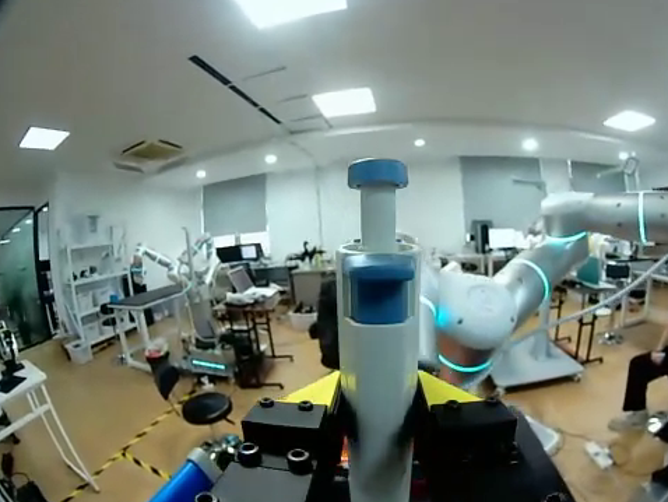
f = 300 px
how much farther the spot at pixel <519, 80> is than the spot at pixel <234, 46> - 0.39 meters
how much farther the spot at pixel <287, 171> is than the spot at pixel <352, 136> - 1.81 meters
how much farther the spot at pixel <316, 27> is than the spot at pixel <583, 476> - 0.84 meters
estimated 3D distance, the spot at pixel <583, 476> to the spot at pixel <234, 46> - 3.35 meters
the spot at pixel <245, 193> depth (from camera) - 5.85 meters
